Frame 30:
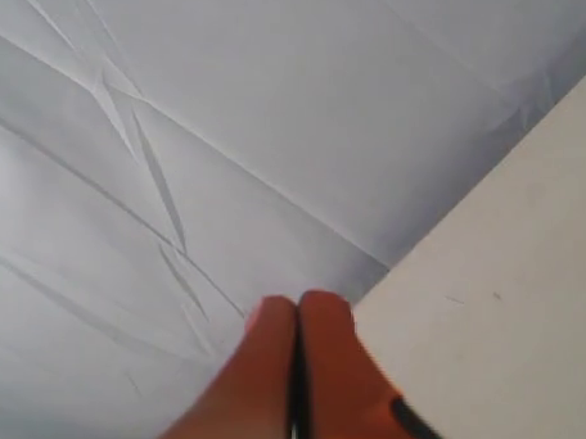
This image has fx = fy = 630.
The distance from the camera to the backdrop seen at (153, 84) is 25 in.
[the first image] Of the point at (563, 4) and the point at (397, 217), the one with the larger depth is the point at (397, 217).
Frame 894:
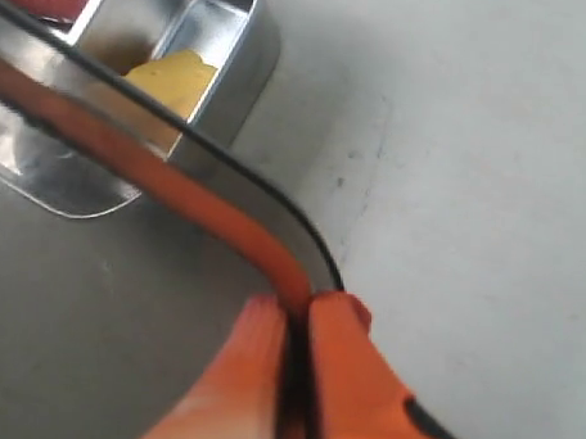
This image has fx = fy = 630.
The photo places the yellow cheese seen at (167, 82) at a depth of 12 in.
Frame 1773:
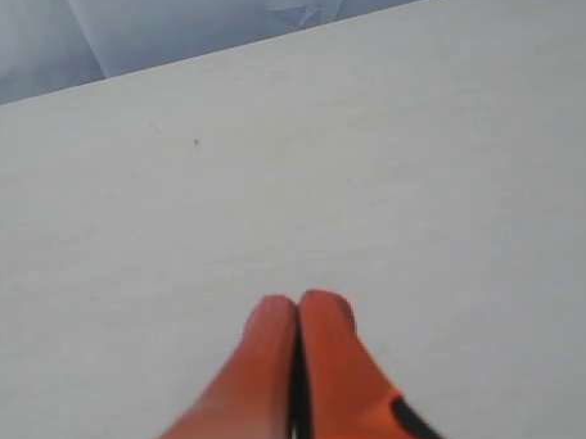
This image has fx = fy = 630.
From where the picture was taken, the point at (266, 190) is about 17 in away.
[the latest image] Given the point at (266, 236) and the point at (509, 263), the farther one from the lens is the point at (266, 236).
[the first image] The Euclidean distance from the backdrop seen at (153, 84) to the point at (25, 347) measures 15 in.
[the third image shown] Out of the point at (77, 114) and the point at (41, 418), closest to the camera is the point at (41, 418).
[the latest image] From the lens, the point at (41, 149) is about 22 in away.
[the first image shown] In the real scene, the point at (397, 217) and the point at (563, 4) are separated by 11 in, point to point.
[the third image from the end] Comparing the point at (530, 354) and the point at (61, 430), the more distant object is the point at (61, 430).
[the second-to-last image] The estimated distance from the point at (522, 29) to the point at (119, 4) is 8 in.
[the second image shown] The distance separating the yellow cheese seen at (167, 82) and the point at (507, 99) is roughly 6 in.
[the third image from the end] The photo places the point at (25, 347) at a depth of 32 in.
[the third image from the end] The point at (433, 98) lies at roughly 26 in from the camera.
